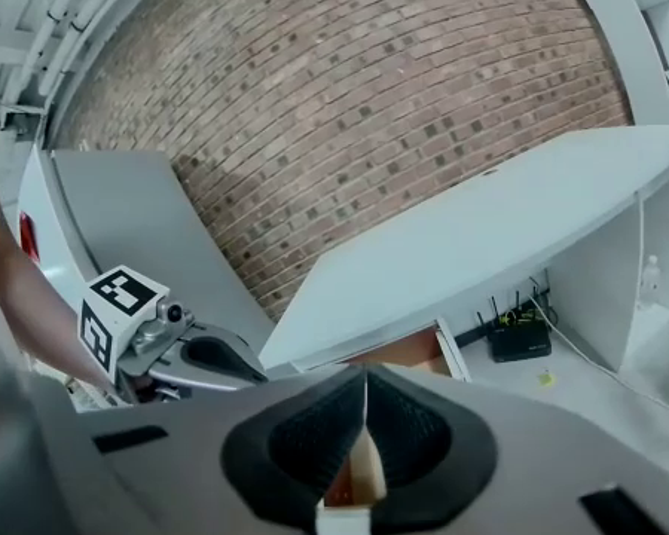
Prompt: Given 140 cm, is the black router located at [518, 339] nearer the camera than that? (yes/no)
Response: yes

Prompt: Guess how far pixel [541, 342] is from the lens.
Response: 68.5 cm

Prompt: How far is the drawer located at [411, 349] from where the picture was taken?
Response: 45.1 cm

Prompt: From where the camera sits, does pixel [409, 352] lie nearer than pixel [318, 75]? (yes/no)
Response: yes

